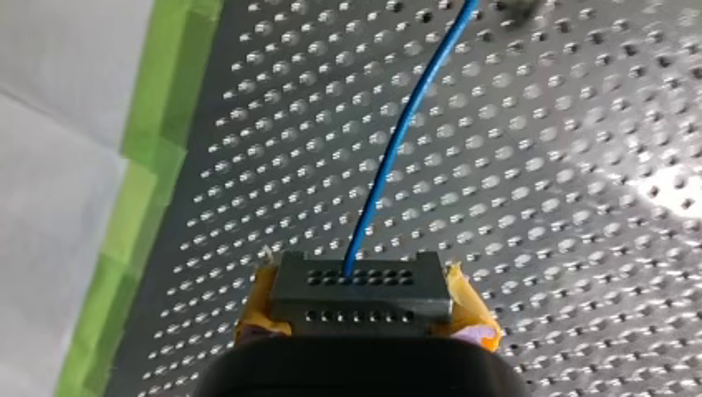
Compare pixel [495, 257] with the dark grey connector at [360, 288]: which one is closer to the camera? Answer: the dark grey connector at [360, 288]
